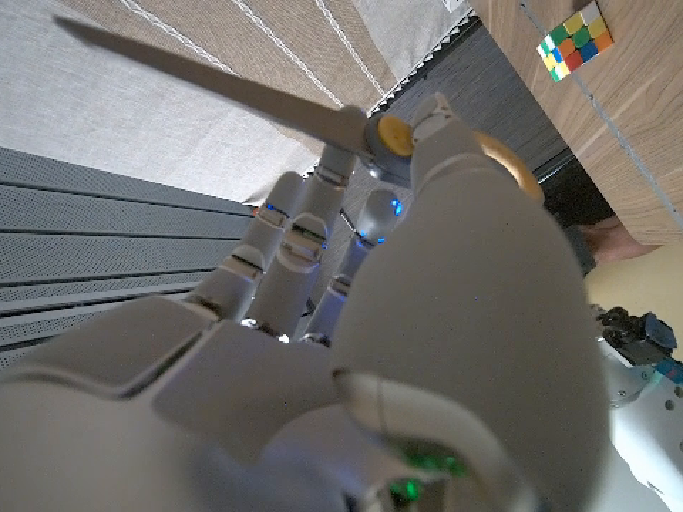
### Pick the nearer of the spot at column 53, row 51 and the spot at column 143, row 410.
spot at column 143, row 410

### In this image, which is closer: the spot at column 648, row 282 or the spot at column 241, row 214?
spot at column 648, row 282

### Tell me the distance from the viewpoint to the spot at column 61, row 256. I need it in centimetres. Leave out the unit.
128.0

